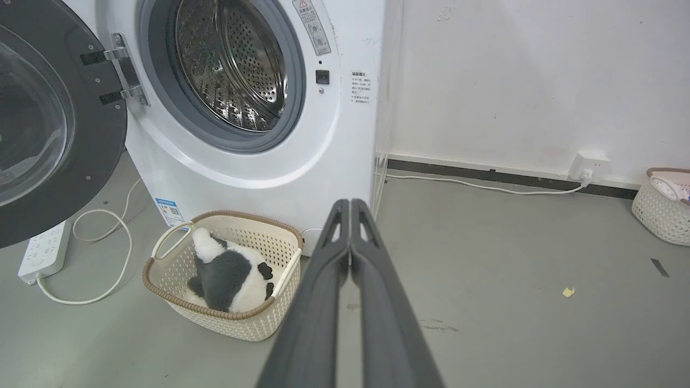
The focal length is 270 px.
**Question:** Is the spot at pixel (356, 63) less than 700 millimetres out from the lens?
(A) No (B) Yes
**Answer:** (B)

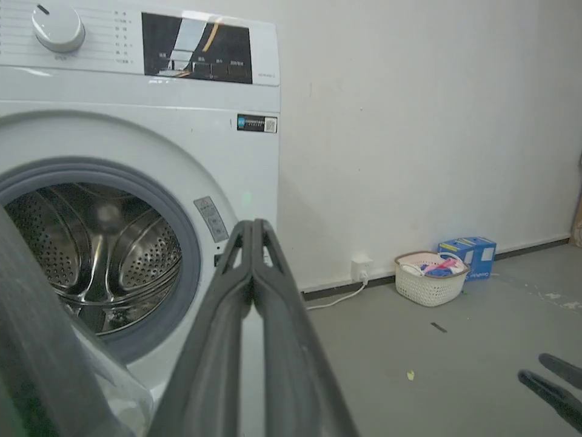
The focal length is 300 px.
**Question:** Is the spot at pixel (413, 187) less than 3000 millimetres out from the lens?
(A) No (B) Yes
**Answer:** (B)

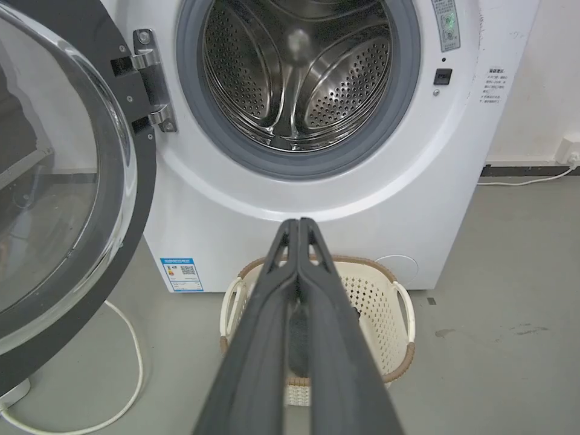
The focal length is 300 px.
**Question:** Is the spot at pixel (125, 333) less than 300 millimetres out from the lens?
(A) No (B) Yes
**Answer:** (A)

